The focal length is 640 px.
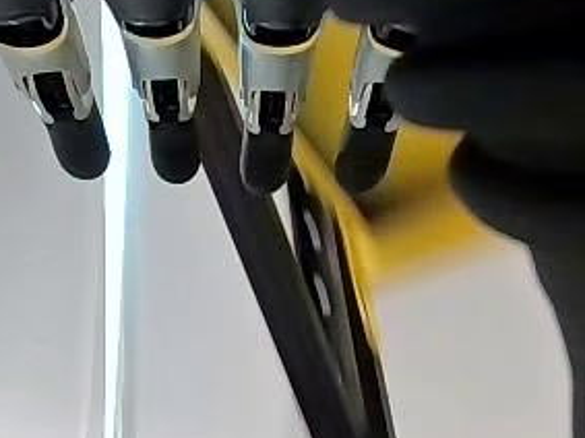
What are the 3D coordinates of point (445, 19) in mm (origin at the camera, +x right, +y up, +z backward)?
(15, 20, -74)

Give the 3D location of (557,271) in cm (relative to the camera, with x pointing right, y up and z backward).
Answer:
(3.7, -0.8, -9.9)

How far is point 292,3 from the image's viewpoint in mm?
128

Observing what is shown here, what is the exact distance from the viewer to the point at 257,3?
138 millimetres

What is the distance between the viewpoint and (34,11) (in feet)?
0.373

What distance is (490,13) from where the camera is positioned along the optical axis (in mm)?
71

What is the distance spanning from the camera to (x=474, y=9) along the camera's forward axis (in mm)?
71

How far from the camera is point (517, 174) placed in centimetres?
8.4

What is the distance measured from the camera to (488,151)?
0.276ft

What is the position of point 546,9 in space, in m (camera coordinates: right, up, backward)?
(0.023, 0.019, -0.068)

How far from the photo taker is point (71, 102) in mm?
158

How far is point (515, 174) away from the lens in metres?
0.084
